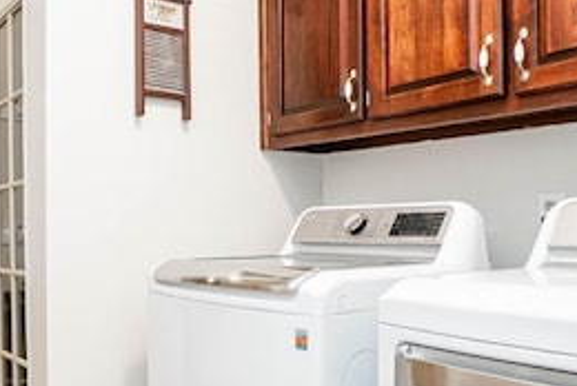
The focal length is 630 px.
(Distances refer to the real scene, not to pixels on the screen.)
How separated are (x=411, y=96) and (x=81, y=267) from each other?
1112 millimetres

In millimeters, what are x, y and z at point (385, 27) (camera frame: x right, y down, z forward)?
(276, -490, 1973)

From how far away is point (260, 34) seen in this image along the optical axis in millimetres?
2380

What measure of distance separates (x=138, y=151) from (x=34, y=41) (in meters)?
0.46

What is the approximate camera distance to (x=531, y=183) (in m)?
1.97

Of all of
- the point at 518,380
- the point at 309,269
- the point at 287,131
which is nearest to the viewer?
the point at 518,380

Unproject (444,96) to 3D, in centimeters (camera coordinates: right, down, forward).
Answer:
(42, -26, 182)

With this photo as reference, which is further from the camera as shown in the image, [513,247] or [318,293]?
[513,247]

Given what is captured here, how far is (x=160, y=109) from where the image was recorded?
81.9 inches

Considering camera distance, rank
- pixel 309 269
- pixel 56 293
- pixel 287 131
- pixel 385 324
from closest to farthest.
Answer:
pixel 385 324
pixel 309 269
pixel 56 293
pixel 287 131

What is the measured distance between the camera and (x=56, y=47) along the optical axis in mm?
1848

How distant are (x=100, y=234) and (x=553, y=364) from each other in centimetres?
137

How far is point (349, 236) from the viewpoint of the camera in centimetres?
196

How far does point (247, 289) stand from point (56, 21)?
1.05 meters

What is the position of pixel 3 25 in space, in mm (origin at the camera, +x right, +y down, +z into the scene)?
(-1198, -698, 2543)

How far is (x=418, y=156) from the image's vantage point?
228 centimetres

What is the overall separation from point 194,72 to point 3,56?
0.97 m

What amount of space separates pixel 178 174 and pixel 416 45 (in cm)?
85

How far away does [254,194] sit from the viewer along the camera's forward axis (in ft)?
7.67

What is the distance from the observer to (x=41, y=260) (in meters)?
1.81

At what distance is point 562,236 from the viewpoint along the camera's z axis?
1536 millimetres

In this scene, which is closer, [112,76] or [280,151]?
[112,76]

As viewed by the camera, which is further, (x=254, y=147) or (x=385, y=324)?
(x=254, y=147)
